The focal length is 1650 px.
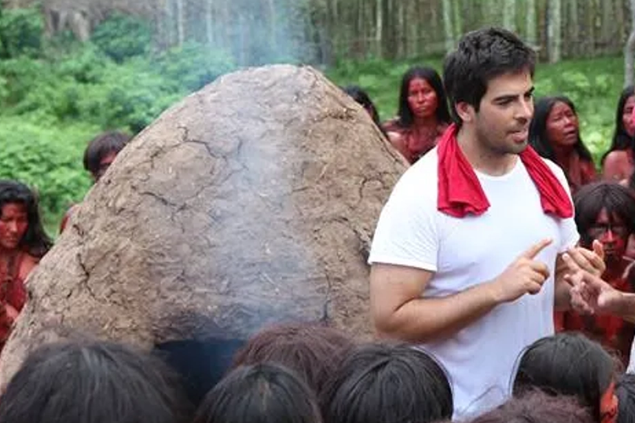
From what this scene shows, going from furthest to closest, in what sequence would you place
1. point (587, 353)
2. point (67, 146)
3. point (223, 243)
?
point (67, 146)
point (223, 243)
point (587, 353)

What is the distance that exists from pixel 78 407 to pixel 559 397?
1.06 m

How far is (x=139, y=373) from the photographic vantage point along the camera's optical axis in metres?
2.91

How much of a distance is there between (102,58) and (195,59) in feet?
4.46

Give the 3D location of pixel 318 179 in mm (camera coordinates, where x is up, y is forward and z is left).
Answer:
(113, 5890, -3)

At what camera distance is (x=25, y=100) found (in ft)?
48.6

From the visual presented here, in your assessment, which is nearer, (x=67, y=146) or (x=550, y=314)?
(x=550, y=314)

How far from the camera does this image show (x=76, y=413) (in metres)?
2.82

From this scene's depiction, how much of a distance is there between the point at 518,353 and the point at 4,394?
1.98 meters

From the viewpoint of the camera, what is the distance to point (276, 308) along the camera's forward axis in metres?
5.75

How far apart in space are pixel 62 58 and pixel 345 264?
1028 centimetres

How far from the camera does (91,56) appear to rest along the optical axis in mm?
15224

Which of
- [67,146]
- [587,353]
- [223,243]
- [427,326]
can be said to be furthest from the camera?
[67,146]

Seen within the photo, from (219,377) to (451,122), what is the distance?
9.95 ft

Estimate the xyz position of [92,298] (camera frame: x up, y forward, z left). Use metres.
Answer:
(-0.31, 5.87, 0.79)

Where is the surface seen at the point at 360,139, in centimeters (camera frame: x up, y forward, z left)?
(26, 605, -16)

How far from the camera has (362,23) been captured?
1481 centimetres

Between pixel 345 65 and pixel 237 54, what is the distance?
3.28 feet

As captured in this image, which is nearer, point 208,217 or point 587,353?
point 587,353

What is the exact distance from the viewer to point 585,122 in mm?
13433

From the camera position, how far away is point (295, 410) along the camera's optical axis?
3123 millimetres

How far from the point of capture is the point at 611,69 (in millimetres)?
14746
